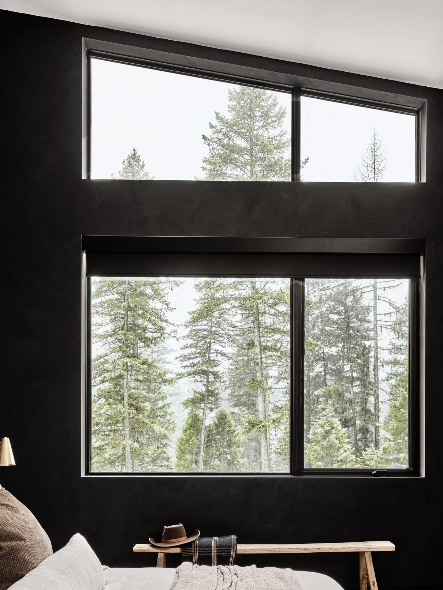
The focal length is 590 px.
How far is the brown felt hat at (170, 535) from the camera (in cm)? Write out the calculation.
Edge pixels: (148, 540), (198, 530)
Physical span ≈ 29.1 cm
Span in pixels = √((198 − 148)² + (540 − 530)²) = 51 px
Distance = focal length × physical span / span in pixels = 590 × 29.1 / 51 = 336.6 cm
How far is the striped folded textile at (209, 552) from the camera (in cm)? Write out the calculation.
Edge pixels: (181, 550), (236, 550)
Physical span ≈ 30.8 cm
Span in pixels = 236 − 181 = 55 px
Distance = focal length × physical span / span in pixels = 590 × 30.8 / 55 = 330.4 cm
